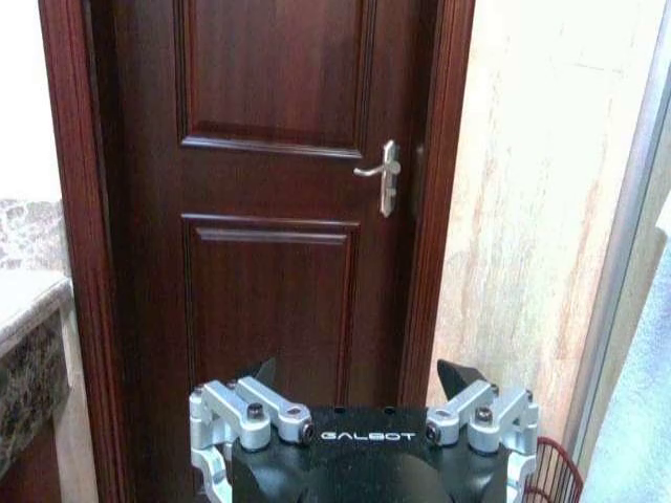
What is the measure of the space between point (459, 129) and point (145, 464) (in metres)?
1.10

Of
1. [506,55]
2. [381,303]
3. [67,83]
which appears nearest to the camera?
[67,83]

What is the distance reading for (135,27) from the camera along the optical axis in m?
0.78

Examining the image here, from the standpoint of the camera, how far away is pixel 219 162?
2.850ft

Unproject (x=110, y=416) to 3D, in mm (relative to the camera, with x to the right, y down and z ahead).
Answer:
(-580, 307, 855)

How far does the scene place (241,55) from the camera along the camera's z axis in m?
0.83

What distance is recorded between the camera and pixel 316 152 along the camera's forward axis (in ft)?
2.94

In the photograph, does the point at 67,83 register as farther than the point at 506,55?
No

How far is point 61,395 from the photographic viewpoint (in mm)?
809

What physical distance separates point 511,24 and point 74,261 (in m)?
1.08

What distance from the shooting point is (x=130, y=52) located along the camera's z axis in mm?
787

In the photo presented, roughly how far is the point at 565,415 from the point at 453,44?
3.021ft

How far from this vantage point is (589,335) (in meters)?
1.01

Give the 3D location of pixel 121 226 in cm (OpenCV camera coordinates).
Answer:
(-52.8, -4.8, 81.7)

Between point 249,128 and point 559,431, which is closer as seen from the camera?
point 249,128

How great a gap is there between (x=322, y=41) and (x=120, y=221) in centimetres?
58.6

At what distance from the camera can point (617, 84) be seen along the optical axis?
0.87 meters

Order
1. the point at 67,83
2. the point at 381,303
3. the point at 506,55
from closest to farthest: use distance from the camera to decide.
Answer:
1. the point at 67,83
2. the point at 506,55
3. the point at 381,303

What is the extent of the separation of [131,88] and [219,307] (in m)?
0.46

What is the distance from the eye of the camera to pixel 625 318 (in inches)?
37.24

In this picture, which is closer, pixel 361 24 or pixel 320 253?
pixel 361 24

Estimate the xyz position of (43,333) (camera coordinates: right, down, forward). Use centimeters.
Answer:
(-62.5, 12.7, 71.5)

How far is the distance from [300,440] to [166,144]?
33.55 inches
